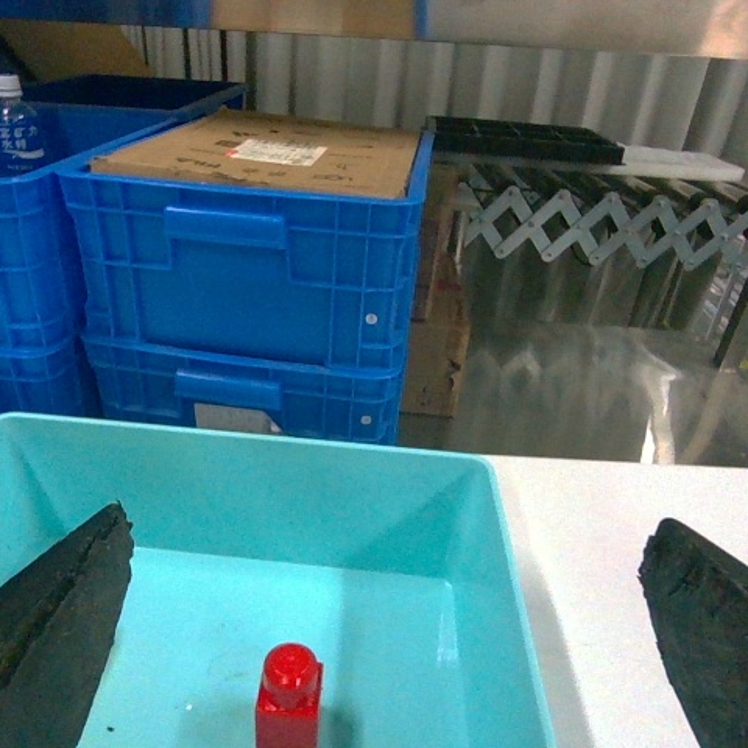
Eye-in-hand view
What lateral correction lines the TCP up with the blue box at pixel x=446, y=546? If something is missing from the image, reply 'absent'.

right 6.3 centimeters

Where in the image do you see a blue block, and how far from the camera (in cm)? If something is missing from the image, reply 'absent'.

absent

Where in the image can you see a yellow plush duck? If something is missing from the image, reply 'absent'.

absent

Find the red block and give the pixel. If something is missing from the image, reply 'absent'.

x=289, y=702

